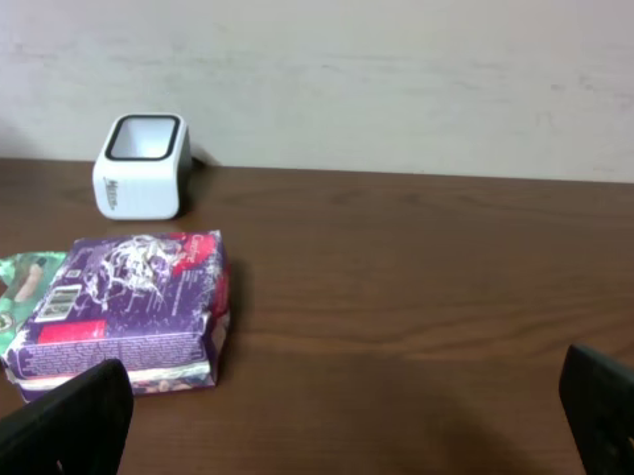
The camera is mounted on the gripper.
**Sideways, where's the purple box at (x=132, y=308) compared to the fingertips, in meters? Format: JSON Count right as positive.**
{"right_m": -0.129}

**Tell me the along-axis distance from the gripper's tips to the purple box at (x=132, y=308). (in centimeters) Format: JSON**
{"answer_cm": 15.3}

